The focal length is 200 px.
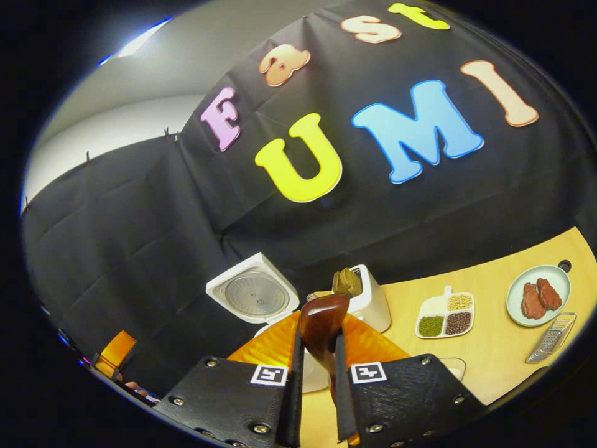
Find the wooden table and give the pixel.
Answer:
(502, 348)

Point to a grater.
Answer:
[551,336]

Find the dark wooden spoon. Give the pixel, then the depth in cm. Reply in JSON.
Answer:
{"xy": [323, 314], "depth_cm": 9.5}

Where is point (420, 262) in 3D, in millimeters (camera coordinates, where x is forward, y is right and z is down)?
(642, 453, 164)

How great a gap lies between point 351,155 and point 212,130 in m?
0.710

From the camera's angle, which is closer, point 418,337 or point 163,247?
point 418,337

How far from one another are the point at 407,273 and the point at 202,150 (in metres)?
1.175

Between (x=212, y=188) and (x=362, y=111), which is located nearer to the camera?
(x=362, y=111)

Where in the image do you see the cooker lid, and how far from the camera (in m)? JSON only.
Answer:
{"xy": [253, 295], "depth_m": 0.566}

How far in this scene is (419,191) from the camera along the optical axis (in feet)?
1.831

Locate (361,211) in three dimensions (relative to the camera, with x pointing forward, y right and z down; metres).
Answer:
(0.689, 0.222, -0.049)

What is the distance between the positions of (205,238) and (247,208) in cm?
32.1

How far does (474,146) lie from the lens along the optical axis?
39.3cm

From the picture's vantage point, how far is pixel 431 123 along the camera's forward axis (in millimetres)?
444

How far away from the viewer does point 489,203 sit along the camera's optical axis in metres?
0.426

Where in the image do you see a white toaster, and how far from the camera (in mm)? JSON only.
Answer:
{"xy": [370, 305], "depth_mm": 457}

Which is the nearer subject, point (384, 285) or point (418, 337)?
point (418, 337)

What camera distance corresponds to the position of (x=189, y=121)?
90.4 centimetres

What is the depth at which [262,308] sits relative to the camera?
58.8 cm

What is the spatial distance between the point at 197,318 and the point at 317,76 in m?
1.612

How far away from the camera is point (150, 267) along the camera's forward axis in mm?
973

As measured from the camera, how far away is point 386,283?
0.750 meters
